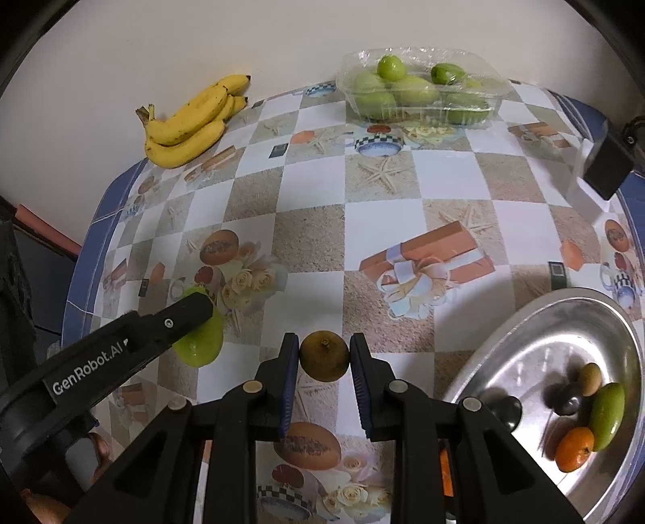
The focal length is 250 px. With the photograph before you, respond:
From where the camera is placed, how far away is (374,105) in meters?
0.201

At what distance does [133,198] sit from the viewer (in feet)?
1.189

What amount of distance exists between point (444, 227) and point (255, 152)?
0.764ft

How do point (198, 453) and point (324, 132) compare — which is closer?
point (198, 453)

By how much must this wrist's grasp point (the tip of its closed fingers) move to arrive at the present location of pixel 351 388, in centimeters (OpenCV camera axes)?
(2.0, 4.0, 2.8)

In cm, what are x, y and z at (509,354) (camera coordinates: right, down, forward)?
(12.4, 5.1, 12.2)

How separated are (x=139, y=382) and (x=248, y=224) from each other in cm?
22.9

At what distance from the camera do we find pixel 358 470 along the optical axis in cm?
13.4

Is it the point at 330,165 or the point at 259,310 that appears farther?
the point at 330,165

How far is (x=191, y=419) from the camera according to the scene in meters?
0.061

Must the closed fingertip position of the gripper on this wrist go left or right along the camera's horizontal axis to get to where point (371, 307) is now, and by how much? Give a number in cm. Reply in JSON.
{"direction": "right", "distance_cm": 3.5}

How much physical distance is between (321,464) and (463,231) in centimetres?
20.6

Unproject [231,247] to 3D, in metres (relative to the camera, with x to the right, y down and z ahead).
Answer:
(-0.087, -0.029, 0.229)

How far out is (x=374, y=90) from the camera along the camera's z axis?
18.4 cm

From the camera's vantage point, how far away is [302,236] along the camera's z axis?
20.9cm

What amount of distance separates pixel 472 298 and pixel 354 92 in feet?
0.727

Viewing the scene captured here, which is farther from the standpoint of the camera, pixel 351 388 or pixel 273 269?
pixel 273 269

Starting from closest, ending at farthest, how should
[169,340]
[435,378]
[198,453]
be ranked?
[198,453] < [169,340] < [435,378]

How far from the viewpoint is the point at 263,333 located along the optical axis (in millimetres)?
191

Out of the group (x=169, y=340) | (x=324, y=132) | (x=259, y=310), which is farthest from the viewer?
(x=324, y=132)

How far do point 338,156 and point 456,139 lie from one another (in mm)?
127

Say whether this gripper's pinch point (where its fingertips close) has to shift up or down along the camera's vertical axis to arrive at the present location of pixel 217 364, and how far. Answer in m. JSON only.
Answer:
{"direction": "down", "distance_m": 0.040}

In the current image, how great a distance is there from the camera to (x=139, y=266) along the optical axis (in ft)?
0.909

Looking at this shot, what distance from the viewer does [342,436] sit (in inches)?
5.78

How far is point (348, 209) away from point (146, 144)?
0.389m

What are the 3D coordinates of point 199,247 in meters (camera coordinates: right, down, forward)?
(-0.133, -0.033, 0.246)

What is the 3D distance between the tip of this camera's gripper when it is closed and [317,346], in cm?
1.8
